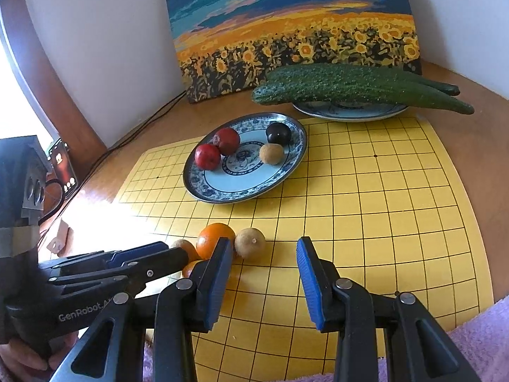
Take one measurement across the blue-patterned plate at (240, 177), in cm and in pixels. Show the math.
Actual size: about 14.6 cm
Opposite edges: (186, 187), (304, 128)
Size in pixels = sqrt((304 - 186)^2 + (187 - 128)^2) = 132 px
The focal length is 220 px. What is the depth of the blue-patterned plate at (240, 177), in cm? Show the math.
Distance = focal length * actual size / size in pixels = 220 * 14.6 / 132 = 24.3 cm
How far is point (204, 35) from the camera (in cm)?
35.7
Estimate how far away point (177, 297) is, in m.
0.067
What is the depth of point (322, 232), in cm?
16.5
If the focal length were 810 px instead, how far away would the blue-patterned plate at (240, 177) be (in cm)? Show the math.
Distance = focal length * actual size / size in pixels = 810 * 14.6 / 132 = 89.6 cm
